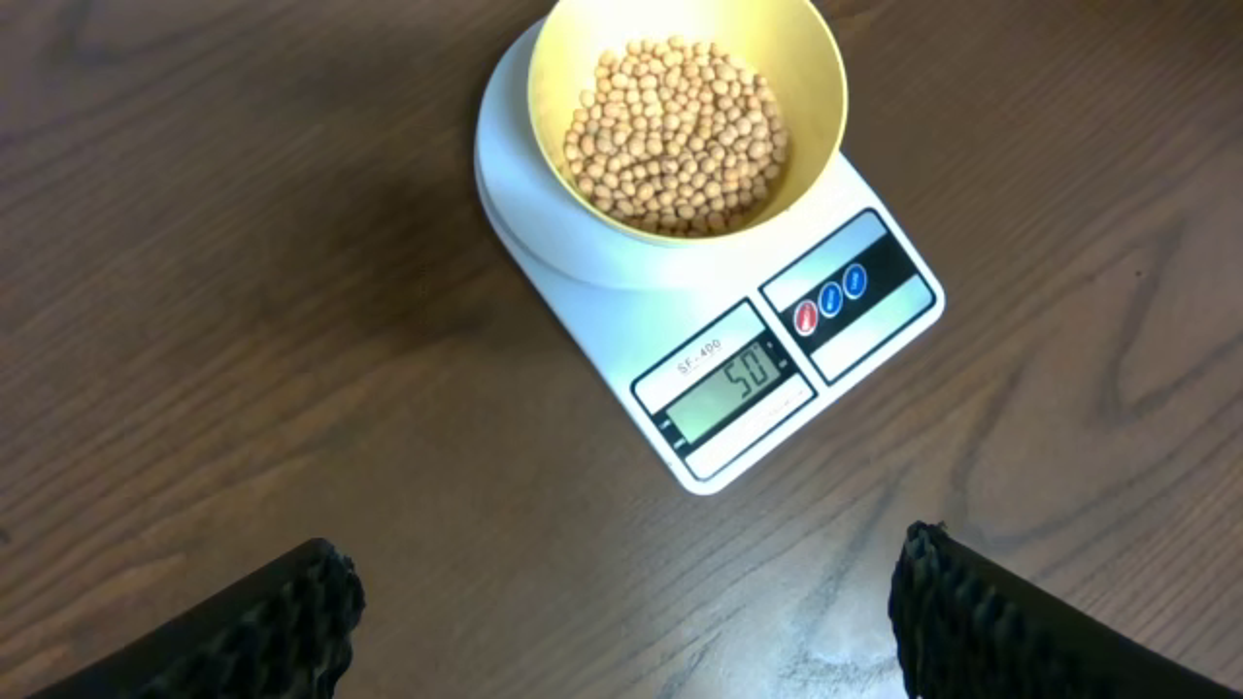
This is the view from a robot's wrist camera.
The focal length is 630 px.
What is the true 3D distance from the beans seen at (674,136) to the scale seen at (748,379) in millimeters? 110 millimetres
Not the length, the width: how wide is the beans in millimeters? 92 millimetres
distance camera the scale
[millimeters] 283 millimetres
